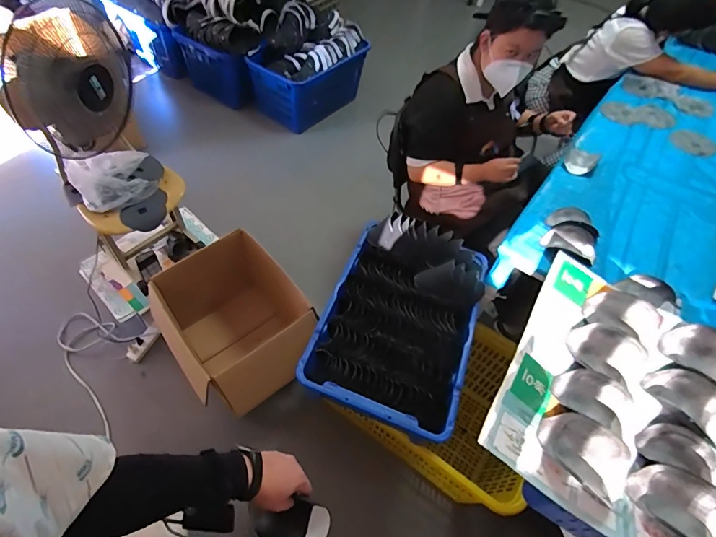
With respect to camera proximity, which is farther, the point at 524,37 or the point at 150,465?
the point at 524,37

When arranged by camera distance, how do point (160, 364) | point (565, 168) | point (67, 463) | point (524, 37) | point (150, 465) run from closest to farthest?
point (67, 463)
point (150, 465)
point (524, 37)
point (565, 168)
point (160, 364)

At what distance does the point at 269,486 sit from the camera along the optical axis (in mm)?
582

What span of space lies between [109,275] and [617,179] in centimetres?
192.8

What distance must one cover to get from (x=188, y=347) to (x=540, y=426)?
1.396 meters

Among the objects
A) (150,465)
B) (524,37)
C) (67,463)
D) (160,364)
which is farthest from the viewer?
(160,364)

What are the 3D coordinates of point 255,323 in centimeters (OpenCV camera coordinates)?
(-46.1, 24.4, 173.3)

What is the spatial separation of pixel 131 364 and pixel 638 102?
235.4 cm

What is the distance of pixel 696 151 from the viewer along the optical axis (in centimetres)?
160.1

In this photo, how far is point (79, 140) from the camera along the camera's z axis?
120.0 centimetres

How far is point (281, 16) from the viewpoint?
246.8 cm

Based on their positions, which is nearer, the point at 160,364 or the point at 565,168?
the point at 565,168

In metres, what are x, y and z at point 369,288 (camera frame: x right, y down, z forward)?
(0.029, 0.064, 1.308)

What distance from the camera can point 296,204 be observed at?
7.232ft

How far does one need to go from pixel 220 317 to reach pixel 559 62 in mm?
2088

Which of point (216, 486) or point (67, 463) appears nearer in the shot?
point (67, 463)

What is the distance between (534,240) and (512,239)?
0.211ft

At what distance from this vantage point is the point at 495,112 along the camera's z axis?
1.491 m

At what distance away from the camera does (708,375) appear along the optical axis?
2.684 ft

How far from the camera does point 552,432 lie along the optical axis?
693mm

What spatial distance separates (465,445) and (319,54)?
2355 millimetres

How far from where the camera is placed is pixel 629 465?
704mm

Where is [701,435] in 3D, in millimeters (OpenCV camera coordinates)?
(576, 284, 752)
